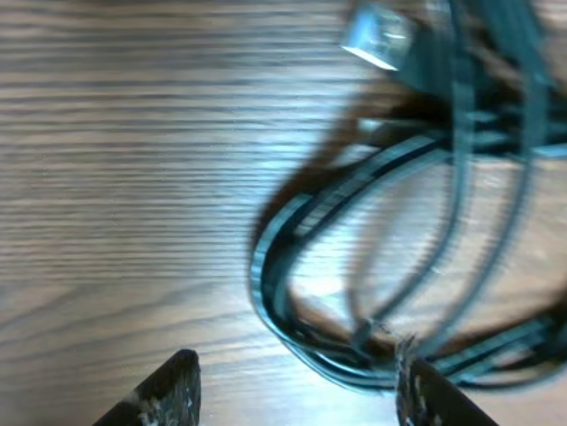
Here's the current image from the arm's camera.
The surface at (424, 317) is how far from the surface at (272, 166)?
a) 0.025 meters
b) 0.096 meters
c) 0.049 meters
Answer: b
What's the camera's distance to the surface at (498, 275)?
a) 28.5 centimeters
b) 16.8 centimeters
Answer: b
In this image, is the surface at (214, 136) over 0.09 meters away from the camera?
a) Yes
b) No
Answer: a
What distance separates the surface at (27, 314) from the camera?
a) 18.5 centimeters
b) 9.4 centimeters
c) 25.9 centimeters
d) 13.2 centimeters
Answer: a
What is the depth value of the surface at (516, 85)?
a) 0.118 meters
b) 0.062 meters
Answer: a
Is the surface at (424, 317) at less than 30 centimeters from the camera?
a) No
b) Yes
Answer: b
